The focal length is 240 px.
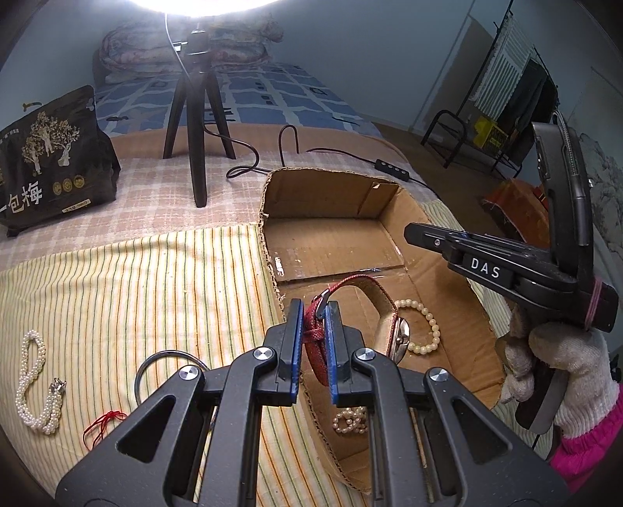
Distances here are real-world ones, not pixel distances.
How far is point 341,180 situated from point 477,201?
160.2 cm

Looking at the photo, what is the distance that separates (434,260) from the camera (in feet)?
0.763

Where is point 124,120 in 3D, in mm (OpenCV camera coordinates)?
(-415, -277, 353)

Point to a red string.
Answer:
(103,423)

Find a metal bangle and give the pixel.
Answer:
(171, 365)

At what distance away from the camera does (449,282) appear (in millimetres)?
214

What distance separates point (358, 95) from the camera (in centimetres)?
150.3

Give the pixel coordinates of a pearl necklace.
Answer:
(24, 388)

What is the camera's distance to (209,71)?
0.199 metres

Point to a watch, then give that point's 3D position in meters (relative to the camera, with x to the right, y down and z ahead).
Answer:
(384,312), at (0.045, 0.042, 0.143)

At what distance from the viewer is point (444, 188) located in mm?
1298

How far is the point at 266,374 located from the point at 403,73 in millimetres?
2023

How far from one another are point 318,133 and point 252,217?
0.929ft

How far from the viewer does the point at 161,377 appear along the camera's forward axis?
136 mm

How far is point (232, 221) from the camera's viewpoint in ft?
0.826

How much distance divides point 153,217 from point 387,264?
0.267 meters

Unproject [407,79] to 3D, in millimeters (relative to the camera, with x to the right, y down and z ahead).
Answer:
(741, -1297, 1437)

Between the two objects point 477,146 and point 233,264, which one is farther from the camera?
point 477,146

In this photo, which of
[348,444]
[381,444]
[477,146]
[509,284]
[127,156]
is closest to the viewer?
[381,444]

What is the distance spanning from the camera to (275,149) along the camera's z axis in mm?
367

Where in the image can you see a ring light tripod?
(195, 129)

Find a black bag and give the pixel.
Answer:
(55,164)

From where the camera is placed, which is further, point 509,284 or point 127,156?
point 127,156
